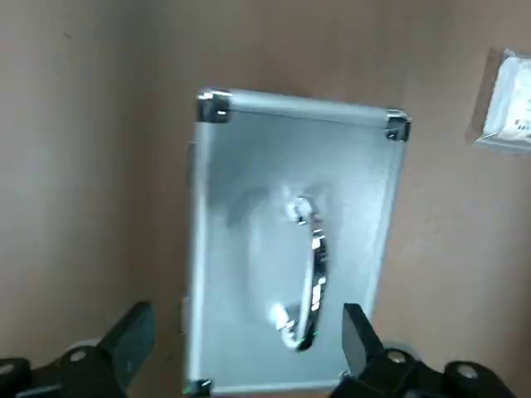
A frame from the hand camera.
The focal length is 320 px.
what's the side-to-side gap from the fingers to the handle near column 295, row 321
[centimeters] 2.9 centimeters right.
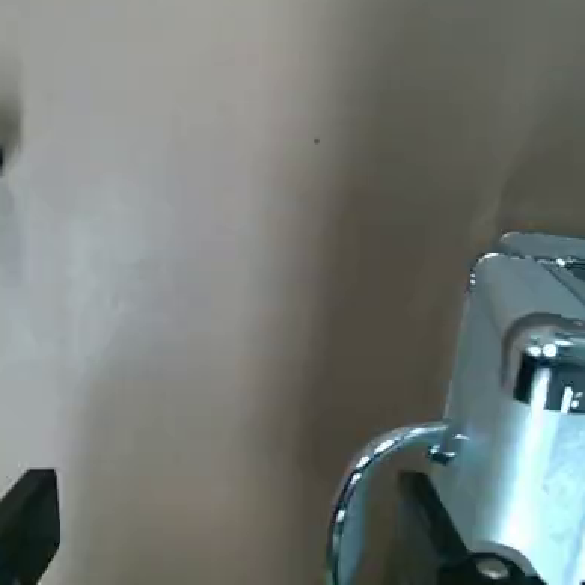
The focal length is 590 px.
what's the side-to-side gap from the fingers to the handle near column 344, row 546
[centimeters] 4.2 centimeters right.
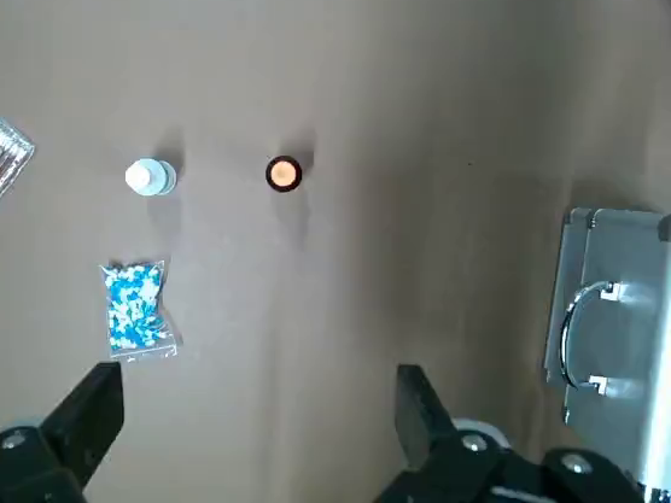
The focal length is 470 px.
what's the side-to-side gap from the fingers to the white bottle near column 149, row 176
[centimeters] 16.0 centimeters left.
